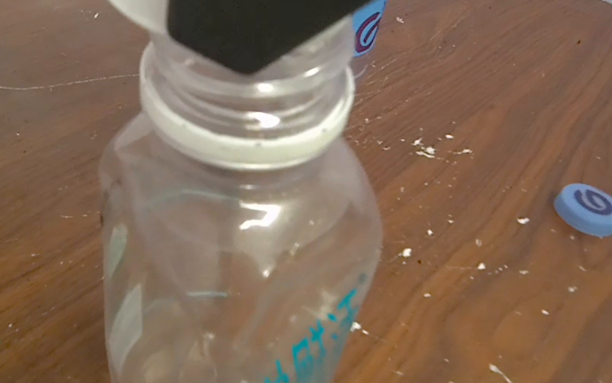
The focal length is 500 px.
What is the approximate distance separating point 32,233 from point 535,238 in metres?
0.275

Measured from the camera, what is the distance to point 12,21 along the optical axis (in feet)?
1.189

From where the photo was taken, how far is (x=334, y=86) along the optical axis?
93 mm

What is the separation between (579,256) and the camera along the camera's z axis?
0.315 meters

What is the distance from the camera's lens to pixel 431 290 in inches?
10.76

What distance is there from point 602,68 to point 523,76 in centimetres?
7.9

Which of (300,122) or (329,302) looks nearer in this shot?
(300,122)

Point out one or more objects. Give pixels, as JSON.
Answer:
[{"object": "round dark-labelled bottle", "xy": [236, 295]}]

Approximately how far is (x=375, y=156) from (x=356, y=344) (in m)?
0.130

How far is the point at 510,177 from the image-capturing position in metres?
0.352

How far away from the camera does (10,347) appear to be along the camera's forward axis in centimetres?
19.4

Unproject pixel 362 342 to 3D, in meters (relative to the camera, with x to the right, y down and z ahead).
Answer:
(0.022, 0.063, 0.243)

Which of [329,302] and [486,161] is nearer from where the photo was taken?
[329,302]

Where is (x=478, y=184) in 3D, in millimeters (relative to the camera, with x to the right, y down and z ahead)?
(100, -6, 340)

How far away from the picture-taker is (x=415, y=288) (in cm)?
27.2

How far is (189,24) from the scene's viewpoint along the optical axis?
6.6 centimetres

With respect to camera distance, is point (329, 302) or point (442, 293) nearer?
point (329, 302)
